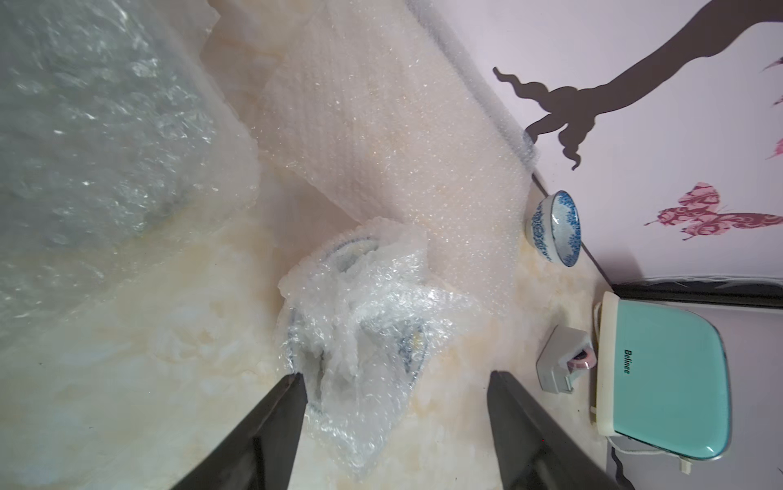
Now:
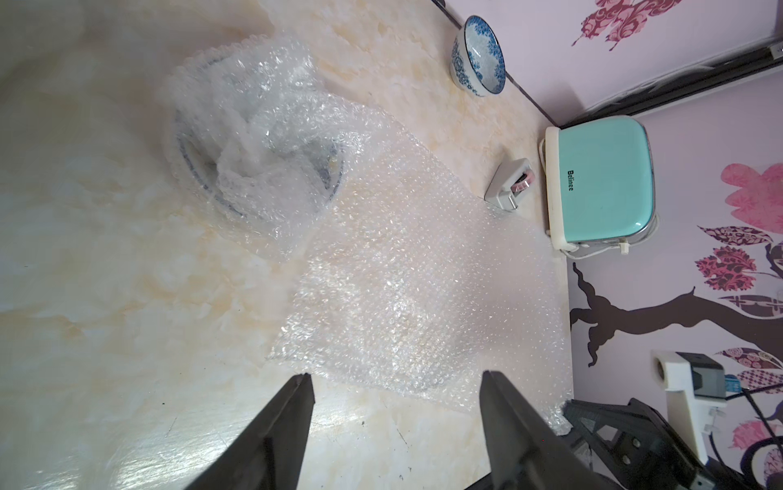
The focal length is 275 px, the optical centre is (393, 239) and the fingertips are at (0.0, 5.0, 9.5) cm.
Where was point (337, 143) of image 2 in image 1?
[425, 324]
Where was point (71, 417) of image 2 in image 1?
out of view
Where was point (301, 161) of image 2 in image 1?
[387, 338]
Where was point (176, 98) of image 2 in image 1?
[298, 296]
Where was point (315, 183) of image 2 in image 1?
[398, 366]
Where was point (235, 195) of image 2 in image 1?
[333, 421]
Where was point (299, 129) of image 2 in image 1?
[395, 313]
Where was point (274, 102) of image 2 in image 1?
[383, 293]
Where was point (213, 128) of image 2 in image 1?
[325, 331]
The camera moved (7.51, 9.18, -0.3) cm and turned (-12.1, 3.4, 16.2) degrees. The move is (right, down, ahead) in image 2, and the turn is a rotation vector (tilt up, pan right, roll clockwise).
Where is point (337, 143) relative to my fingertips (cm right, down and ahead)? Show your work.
In image 1: (425, 324)
Lens distortion: small, but non-square pixels can throw off triangulation
Depth by eye ≈ 24.2 cm
Right of the camera ≈ -5.0 cm
Down from the camera ≈ -7.9 cm
From the fingertips = (right, down, depth) − fingertips = (-5.0, -7.9, 24.2) − (0.0, 5.0, 9.5) = (-5.0, -12.9, 14.7) cm
Would the fingertips close on that exact spot? no
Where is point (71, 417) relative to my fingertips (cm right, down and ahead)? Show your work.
In image 1: out of view, so can't triangulate
Depth by eye ≈ 16.9 cm
Right of the camera ≈ -19.9 cm
Down from the camera ≈ 10.3 cm
From the fingertips = (right, down, depth) − fingertips = (-19.9, 10.3, 16.9) − (0.0, 5.0, 9.5) = (-19.9, 5.3, 7.4) cm
Would the fingertips close on that exact spot? no
